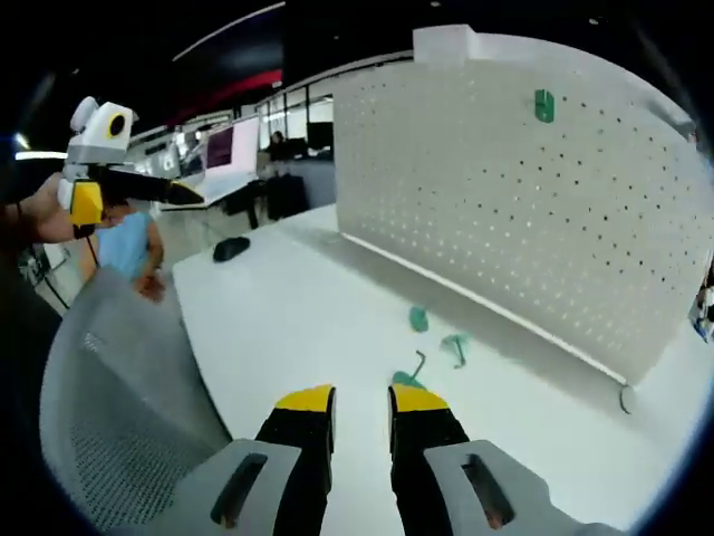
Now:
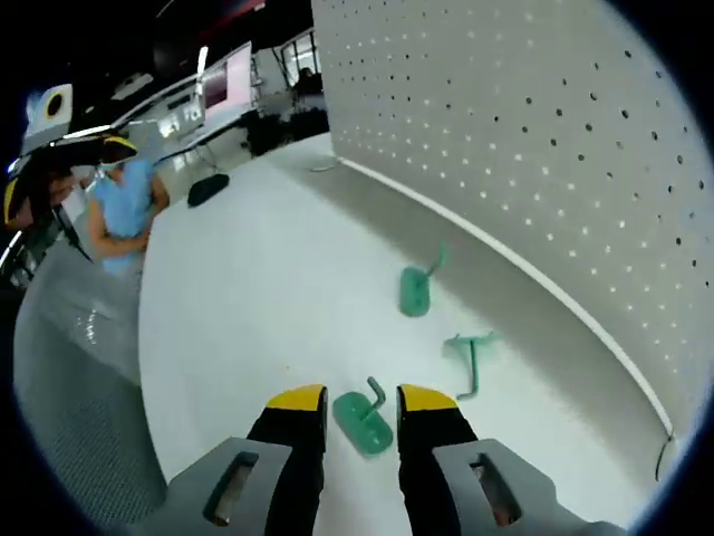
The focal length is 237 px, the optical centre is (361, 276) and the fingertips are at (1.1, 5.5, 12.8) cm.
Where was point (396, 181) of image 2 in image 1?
[393, 254]
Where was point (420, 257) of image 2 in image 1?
[416, 300]
